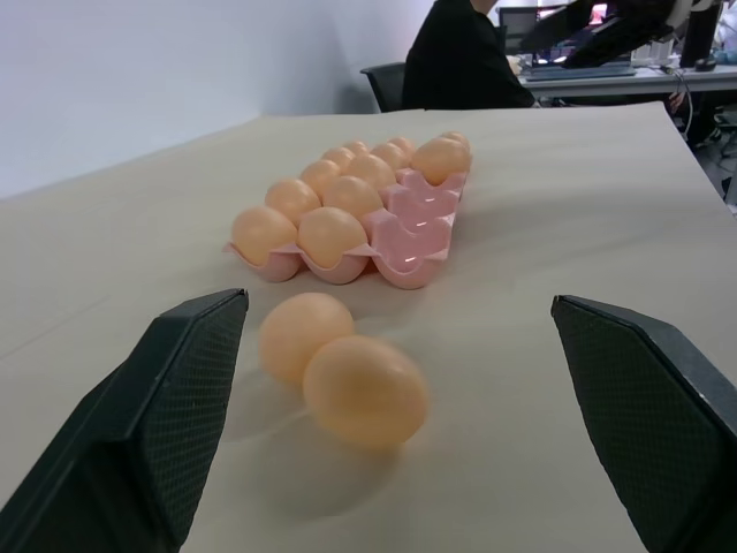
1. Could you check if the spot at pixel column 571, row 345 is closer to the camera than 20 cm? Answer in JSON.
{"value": true}
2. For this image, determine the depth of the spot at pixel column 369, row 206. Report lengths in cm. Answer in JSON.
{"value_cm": 28.8}
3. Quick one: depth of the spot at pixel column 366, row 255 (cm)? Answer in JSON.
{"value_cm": 24.7}
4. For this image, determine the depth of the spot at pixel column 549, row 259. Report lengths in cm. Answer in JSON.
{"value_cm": 28.2}
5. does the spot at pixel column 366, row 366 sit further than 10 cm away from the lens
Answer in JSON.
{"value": true}
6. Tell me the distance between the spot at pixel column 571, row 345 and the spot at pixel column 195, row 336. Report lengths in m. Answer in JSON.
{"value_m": 0.075}
